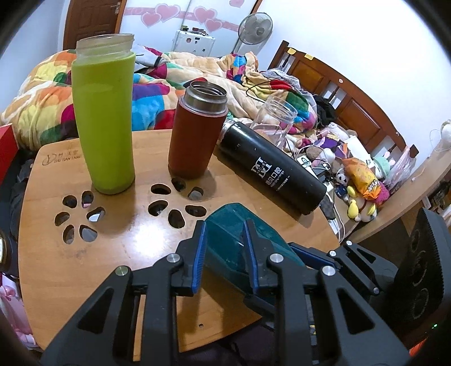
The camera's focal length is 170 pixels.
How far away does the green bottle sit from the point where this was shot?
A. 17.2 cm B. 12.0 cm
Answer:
B
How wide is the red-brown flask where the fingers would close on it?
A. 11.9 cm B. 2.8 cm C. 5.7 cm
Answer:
C
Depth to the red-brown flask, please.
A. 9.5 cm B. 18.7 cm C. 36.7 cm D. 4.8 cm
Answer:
B
